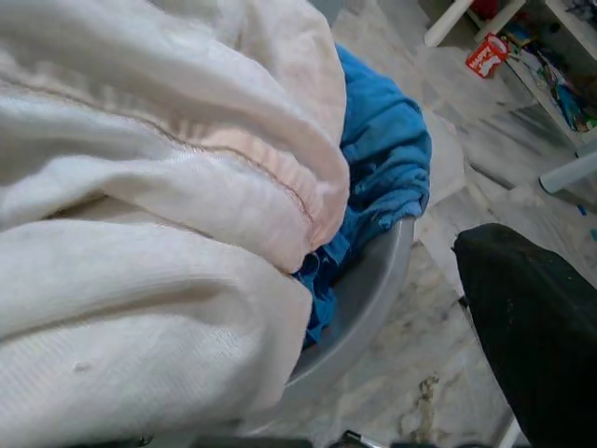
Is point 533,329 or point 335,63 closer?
point 533,329

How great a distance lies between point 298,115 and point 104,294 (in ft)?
0.306

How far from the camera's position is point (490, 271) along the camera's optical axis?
3.37 inches

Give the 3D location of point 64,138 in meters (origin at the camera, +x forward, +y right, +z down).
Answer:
(0.095, -0.057, -0.020)

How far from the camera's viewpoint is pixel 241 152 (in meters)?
0.127

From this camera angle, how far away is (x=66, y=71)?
97 mm

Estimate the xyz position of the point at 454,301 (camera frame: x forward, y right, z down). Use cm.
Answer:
(103.6, 43.0, 22.1)

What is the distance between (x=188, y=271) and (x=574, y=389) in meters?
0.075

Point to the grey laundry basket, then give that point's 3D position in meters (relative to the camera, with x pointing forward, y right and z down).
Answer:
(359, 303), at (0.215, 0.035, 0.047)

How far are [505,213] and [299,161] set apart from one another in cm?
134.9

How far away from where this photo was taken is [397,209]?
9.37 inches

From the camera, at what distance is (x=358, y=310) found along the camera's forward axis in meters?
0.210

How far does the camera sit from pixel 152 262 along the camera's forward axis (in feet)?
0.264

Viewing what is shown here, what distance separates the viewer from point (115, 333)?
0.263ft

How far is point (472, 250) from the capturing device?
9.3cm

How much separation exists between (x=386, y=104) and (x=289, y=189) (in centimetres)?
14.0

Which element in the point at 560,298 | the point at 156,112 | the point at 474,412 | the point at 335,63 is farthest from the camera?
the point at 474,412

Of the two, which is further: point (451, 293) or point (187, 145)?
point (451, 293)
